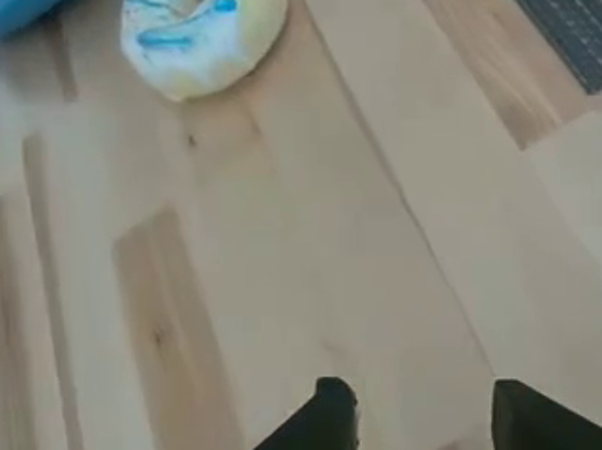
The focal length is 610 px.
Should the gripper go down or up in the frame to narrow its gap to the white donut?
Up

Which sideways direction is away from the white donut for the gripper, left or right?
Right

